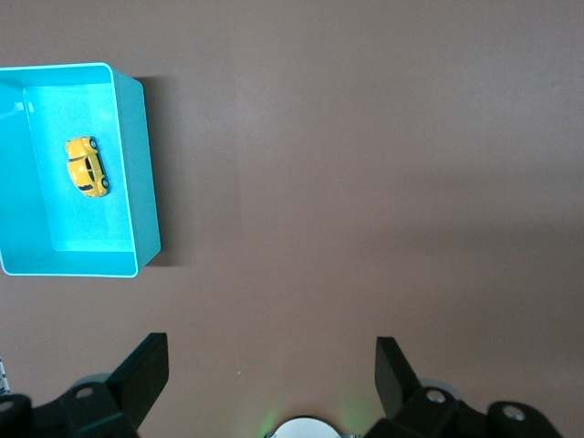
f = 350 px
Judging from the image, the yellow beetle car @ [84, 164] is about 101 mm long.
